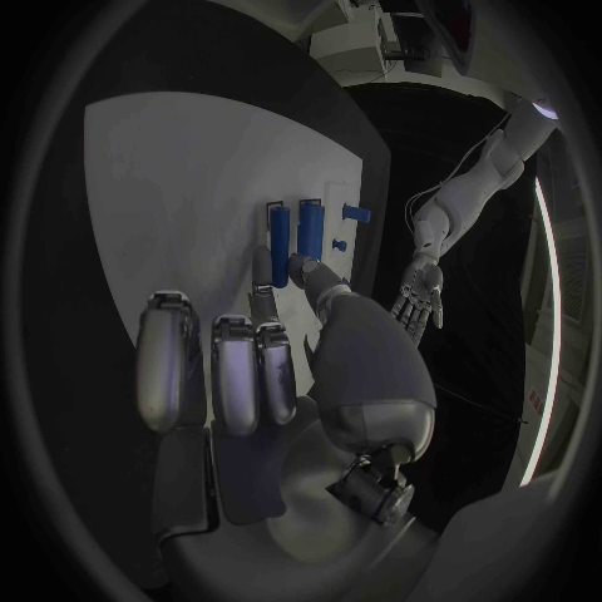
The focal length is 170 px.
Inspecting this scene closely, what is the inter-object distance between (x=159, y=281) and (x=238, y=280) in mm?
67

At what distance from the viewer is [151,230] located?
0.08 metres

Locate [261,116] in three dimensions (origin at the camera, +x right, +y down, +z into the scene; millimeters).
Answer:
(-31, -130, 113)

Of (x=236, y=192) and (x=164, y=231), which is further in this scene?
(x=236, y=192)

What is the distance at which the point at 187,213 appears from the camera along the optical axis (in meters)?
0.09

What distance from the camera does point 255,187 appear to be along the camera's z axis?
130 mm

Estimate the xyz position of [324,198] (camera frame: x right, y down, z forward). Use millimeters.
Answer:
(37, -112, 214)

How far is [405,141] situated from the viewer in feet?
3.03

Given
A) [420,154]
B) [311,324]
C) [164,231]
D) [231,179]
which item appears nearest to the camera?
[164,231]

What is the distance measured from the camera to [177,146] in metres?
0.07

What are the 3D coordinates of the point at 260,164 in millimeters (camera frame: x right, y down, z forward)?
(-32, -95, 127)

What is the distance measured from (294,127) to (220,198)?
0.353 feet

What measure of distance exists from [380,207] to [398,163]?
923 millimetres

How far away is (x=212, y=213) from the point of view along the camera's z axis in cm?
10.8

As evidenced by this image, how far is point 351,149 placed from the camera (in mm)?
252

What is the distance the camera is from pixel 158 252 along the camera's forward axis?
8.4cm

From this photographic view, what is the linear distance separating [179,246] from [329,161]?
0.21 m

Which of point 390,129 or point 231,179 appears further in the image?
point 390,129

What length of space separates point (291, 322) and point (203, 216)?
14.9 cm

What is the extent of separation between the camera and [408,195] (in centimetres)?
102.1

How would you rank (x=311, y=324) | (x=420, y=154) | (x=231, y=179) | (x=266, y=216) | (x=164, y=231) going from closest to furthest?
(x=164, y=231) → (x=231, y=179) → (x=266, y=216) → (x=311, y=324) → (x=420, y=154)

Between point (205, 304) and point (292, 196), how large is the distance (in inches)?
4.85

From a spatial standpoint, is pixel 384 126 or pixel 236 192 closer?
pixel 236 192
